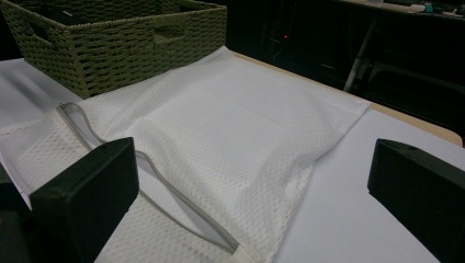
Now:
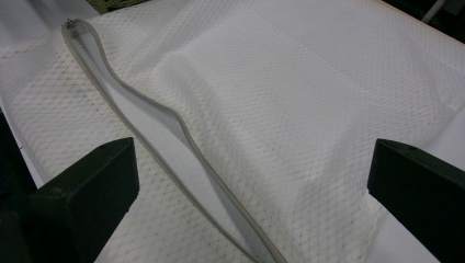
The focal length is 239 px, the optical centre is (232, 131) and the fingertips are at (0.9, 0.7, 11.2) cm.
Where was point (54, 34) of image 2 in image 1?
[50, 114]
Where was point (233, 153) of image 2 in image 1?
[188, 177]
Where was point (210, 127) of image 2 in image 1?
[170, 161]
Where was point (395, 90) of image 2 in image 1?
[302, 125]
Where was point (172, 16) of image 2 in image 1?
[139, 96]
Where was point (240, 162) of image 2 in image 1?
[194, 181]
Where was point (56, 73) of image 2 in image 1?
[53, 137]
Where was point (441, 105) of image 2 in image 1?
[332, 130]
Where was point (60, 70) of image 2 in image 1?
[56, 134]
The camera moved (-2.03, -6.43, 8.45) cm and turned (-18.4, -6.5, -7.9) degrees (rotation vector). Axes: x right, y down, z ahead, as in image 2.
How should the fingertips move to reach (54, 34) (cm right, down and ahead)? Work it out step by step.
Match in image 1: (50, 114)
Lens distortion: small
Corrected for the turn = (50, 114) rotated by (18.4, 6.5, 7.9) degrees = (85, 13)
Shift in x = 85 - 54 = 31 px
Pixels from centre = 85 - 232 = -147 px
Depth = (focal length * move right - pixels from centre * move ahead) / shift = (239 * (-2.03) - (-147) * 8.45) / 31 = (-485.17 - (-1242.15)) / 31 = 756.98 / 31 = 24.4 cm
Right of the camera ≈ -18.3 cm
Down from the camera ≈ -10.0 cm
From the fingertips = (right, down, depth) - fingertips = (-18.3, -10.0, 24.4) - (0.9, 0.7, 11.2) = (-19.2, -10.7, 13.2) cm
If I closed now, would that point be between the fingertips? no
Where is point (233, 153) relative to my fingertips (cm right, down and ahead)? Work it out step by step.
Match in image 1: (188, 177)
Lens distortion: small
Corrected for the turn = (188, 177) rotated by (18.4, 6.5, 7.9) degrees = (215, 95)
Shift in y = 95 - 153 = -58 px
Pixels from centre = 95 - 131 = -36 px
Depth = (focal length * move down - pixels from centre * move ahead) / shift = (239 * (-6.43) - (-36) * 8.45) / (-58) = (-1536.77 - (-304.2)) / (-58) = -1232.57 / (-58) = 21.3 cm
Right of the camera = (x - centre x) * depth / focal length = (233 - 232) * 21.3 / 239 = 0.1 cm
Down from the camera = (y - centre y) * depth / focal length = (153 - 131) * 21.3 / 239 = 2.0 cm
From the fingertips = (right, down, depth) - fingertips = (0.1, 2.0, 21.3) - (0.9, 0.7, 11.2) = (-0.8, 1.3, 10.1) cm
If I closed now, would that point be between the fingertips? no
